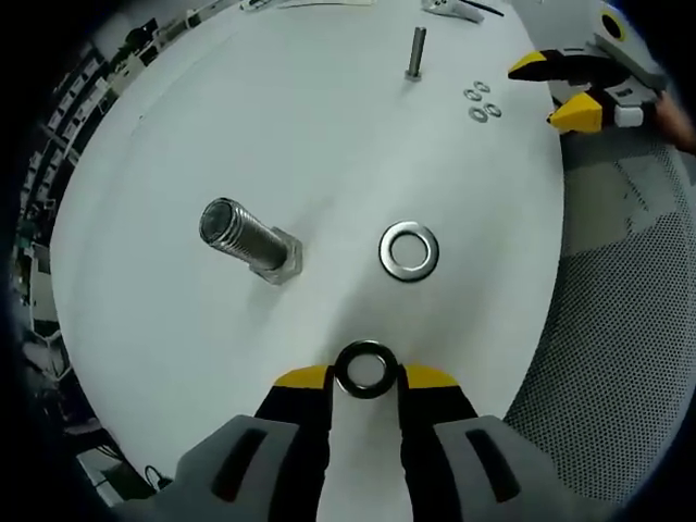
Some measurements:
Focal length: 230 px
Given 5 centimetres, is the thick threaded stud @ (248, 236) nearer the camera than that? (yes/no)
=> no
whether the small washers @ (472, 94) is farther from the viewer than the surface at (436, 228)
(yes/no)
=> yes
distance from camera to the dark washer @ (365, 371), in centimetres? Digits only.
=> 12.4
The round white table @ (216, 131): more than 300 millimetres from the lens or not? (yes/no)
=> no
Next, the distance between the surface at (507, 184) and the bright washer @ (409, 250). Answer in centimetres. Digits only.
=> 9.9
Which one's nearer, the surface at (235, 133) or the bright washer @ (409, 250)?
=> bright washer @ (409, 250)
